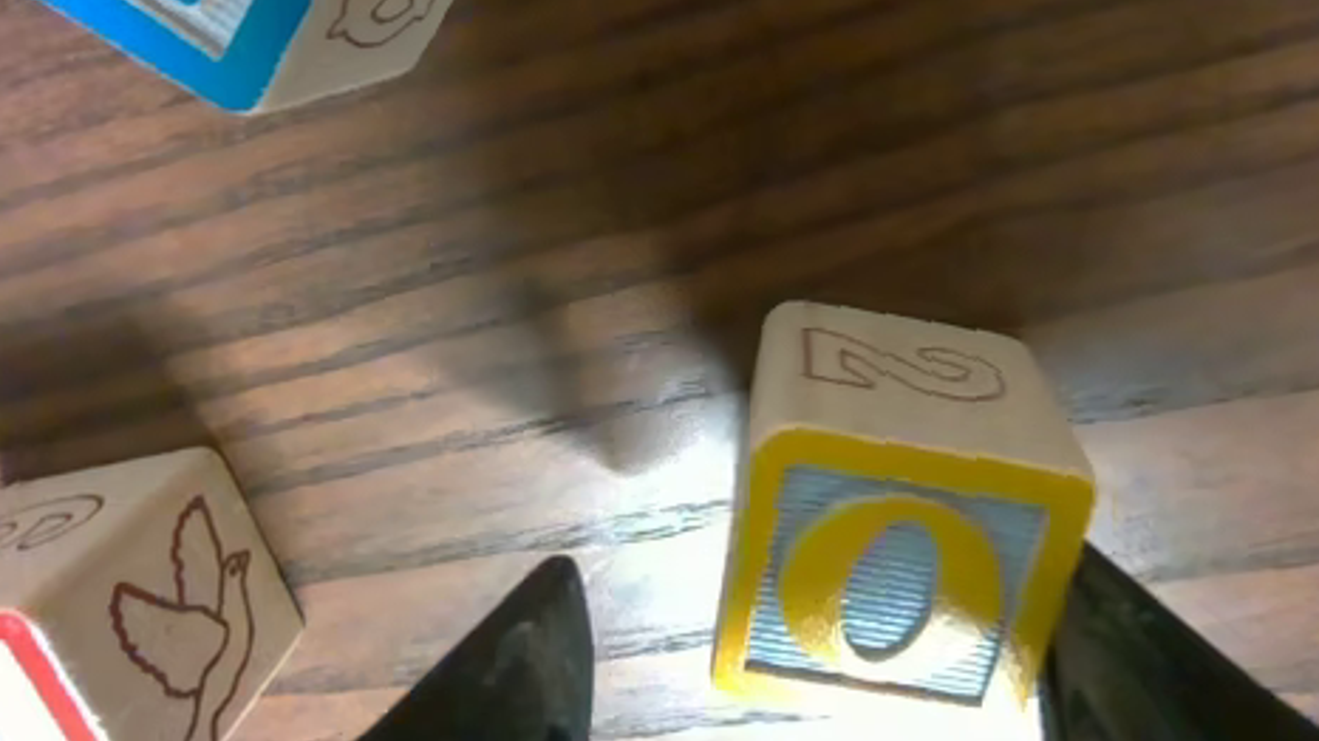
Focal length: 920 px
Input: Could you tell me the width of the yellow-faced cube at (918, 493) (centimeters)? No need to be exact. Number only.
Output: 3
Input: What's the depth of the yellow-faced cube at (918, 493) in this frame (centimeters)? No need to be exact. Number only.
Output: 8
